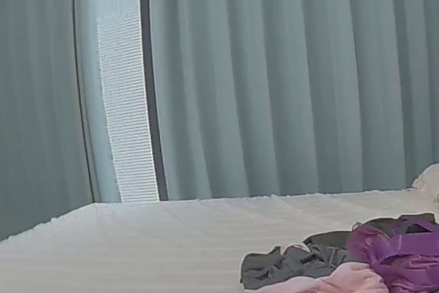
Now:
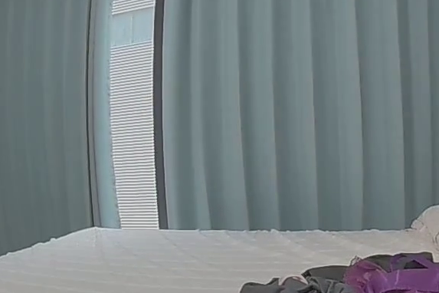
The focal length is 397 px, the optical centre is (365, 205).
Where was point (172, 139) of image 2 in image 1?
[166, 109]
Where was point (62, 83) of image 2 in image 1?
[51, 61]
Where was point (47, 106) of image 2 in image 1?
[38, 85]
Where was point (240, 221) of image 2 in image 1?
[240, 187]
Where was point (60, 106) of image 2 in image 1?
[51, 84]
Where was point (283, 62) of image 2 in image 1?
[274, 24]
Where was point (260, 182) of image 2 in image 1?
[258, 148]
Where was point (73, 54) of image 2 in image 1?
[60, 31]
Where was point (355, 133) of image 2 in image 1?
[352, 93]
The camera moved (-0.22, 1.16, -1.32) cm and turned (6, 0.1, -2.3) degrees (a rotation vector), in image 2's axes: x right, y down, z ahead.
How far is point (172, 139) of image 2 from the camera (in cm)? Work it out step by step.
In image 1: (166, 109)
Lens distortion: too large to triangulate
Depth ≈ 194.2 cm
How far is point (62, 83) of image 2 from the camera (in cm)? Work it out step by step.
In image 1: (51, 61)
Lens distortion: too large to triangulate
Depth ≈ 191.2 cm
